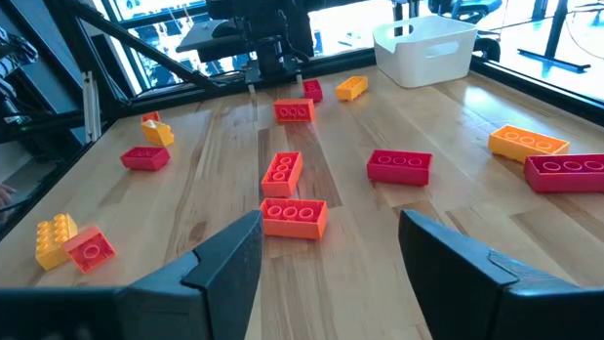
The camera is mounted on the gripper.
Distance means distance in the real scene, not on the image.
> Give an estimate of the distance between the point at 474,322 and the point at 25,157. Answer in a sentence.
The actual distance between the point at 474,322 and the point at 25,157 is close to 131.4 inches.
> Could you figure out which of the point at 474,322 and the point at 325,268 is farther away? Answer in a sentence.
Between the point at 474,322 and the point at 325,268, the one lying at greater depth is the point at 325,268.
> Give me the depth of the point at 25,157. Answer in a sentence.
The camera sees the point at 25,157 at a depth of 99.5 inches.
> How far does the camera sit from the point at 462,115? Answer in a sentence.
The z-distance from the camera to the point at 462,115 is 17.7 inches.
> Estimate how far from the lens the point at 392,162 is. Answer in a sentence.
The point at 392,162 has a depth from the camera of 13.8 inches.
> Which one's nearer, the point at 355,280 or the point at 276,14? Answer in a sentence.
Of the point at 355,280 and the point at 276,14, the camera is closer to the point at 355,280.
